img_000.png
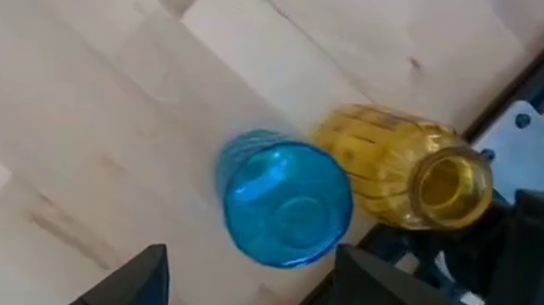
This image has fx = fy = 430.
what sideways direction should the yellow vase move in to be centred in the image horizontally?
Left.

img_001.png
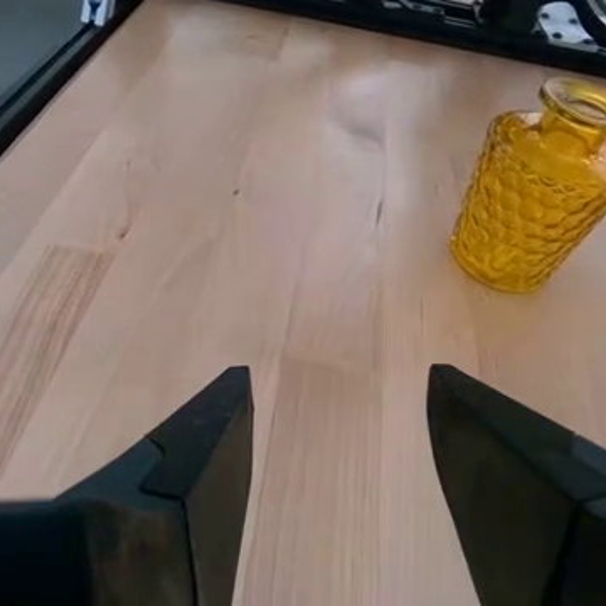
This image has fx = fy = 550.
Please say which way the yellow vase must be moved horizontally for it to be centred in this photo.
Left.

